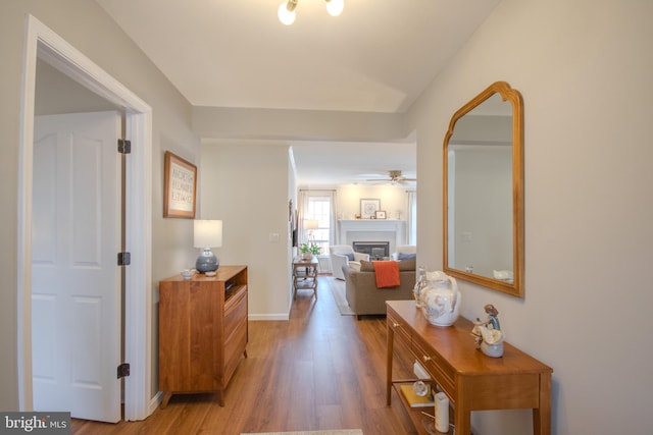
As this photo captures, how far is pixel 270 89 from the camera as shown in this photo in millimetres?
2438

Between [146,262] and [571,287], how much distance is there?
2.37 m

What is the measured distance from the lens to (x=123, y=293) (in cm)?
194

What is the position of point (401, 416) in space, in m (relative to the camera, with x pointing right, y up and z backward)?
(0.53, -1.40, -1.99)

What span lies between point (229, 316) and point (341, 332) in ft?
5.87

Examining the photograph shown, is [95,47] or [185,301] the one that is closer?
[95,47]

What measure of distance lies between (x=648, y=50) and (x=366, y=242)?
24.4 feet

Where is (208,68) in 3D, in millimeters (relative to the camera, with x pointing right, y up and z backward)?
(-898, 1135, -2145)

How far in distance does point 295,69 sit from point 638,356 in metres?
2.34

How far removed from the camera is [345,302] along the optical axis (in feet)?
16.5

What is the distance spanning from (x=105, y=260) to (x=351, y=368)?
2.22 metres

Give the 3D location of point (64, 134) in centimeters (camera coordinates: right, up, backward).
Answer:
(-179, 57, -193)

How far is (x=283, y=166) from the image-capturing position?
414 centimetres

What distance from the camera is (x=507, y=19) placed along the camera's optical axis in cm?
143

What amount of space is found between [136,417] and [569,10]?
3240 mm

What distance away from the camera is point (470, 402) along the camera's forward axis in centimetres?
112

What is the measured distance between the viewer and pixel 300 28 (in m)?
1.68

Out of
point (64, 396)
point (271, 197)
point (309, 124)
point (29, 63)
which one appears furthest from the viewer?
point (271, 197)

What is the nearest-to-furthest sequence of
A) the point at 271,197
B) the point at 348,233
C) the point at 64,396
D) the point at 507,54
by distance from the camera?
1. the point at 507,54
2. the point at 64,396
3. the point at 271,197
4. the point at 348,233

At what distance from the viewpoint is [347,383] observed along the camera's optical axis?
95.1 inches

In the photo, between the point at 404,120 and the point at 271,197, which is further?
the point at 271,197

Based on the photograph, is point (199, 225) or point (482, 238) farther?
point (199, 225)

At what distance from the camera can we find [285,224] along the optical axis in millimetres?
4156
